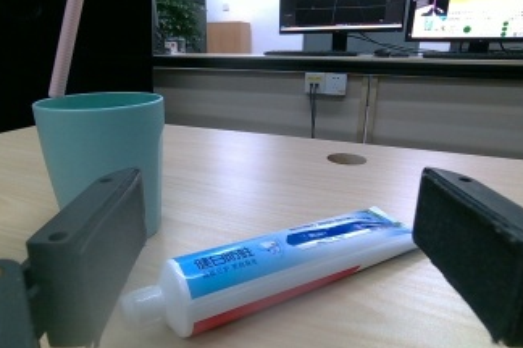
the tube at [220, 282] measured width = 4 centimetres.
